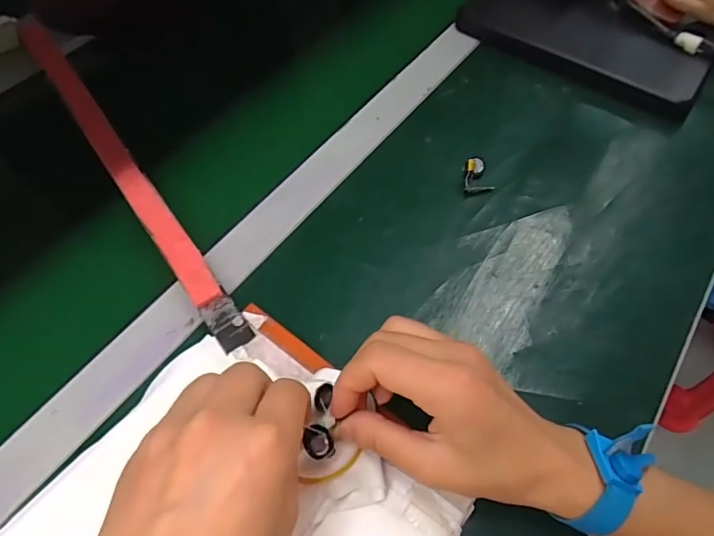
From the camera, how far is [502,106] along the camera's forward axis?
465 mm

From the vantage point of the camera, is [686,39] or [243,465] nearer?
[243,465]

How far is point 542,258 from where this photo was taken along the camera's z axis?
372 mm

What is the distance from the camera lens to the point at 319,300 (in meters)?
0.376

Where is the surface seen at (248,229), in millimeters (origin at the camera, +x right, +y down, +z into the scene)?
(-88, -32, 414)

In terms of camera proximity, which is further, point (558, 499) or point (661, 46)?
point (661, 46)

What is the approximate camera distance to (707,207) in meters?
0.388

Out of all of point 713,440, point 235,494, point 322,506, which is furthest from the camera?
point 713,440

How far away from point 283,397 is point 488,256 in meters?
0.209

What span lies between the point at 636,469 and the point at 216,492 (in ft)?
0.668

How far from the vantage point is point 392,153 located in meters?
0.442

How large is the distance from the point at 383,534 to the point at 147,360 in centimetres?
20.0

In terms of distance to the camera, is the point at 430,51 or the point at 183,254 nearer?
the point at 183,254

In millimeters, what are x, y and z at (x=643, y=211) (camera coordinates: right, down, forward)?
(233, -46, 382)

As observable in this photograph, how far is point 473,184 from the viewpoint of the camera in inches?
16.52

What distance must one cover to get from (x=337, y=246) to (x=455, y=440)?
0.200 metres

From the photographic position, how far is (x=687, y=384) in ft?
2.971

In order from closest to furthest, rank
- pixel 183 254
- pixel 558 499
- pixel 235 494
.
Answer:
pixel 235 494
pixel 558 499
pixel 183 254

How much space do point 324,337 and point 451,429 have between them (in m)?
0.140

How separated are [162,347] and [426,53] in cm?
37.9

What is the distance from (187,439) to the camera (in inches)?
8.04

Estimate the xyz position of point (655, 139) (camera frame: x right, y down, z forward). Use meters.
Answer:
(0.279, -0.120, 0.436)

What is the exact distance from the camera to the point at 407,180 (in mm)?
427
